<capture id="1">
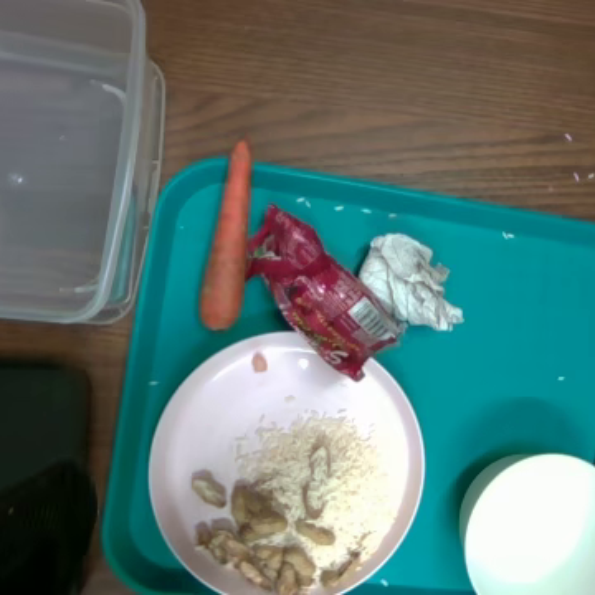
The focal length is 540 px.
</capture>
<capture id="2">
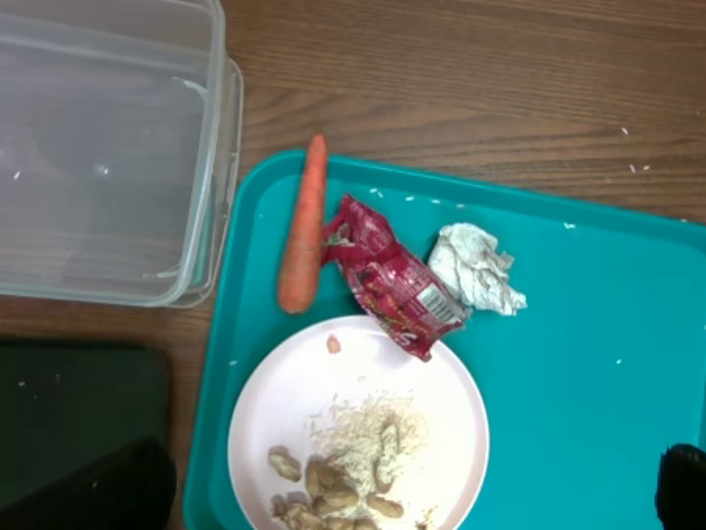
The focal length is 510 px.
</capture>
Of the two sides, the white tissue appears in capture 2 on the right.
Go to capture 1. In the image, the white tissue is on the right.
